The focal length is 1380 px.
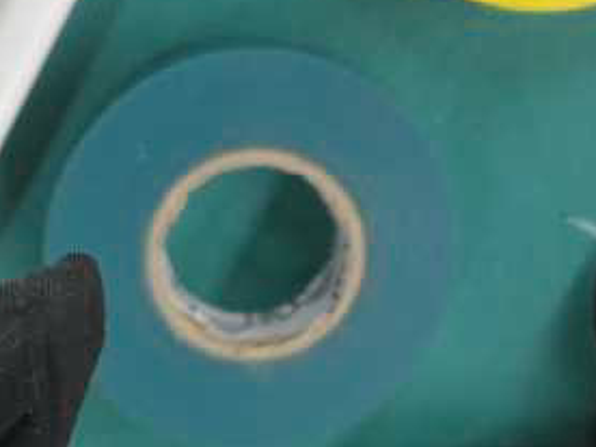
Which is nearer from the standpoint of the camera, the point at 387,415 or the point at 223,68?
the point at 223,68

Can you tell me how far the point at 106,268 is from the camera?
23.5 cm

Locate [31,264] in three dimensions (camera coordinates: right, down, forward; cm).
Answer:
(-4.8, 0.7, 25.1)

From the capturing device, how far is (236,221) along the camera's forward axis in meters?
0.254

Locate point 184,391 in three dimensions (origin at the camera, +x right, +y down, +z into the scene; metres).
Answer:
(-0.020, 0.030, 0.241)

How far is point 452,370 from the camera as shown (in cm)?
26.6

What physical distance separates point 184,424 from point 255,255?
34 mm

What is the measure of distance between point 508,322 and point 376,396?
0.115 ft

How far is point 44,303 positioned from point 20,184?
0.382 feet

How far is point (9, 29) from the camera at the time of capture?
0.698 ft

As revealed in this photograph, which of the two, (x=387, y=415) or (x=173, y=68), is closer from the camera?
(x=173, y=68)

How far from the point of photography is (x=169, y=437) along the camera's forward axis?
0.856 ft

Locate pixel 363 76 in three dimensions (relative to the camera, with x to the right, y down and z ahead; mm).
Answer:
(11, -25, 235)

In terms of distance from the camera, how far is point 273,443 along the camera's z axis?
0.803ft

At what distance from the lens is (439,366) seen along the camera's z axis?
26.5 centimetres

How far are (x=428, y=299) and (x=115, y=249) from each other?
0.183 feet

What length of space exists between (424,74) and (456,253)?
3.5 cm

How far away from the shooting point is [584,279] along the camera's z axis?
266 mm

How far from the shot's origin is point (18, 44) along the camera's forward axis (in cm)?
21.4

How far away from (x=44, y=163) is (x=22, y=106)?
1.1 centimetres

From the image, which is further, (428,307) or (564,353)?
(564,353)
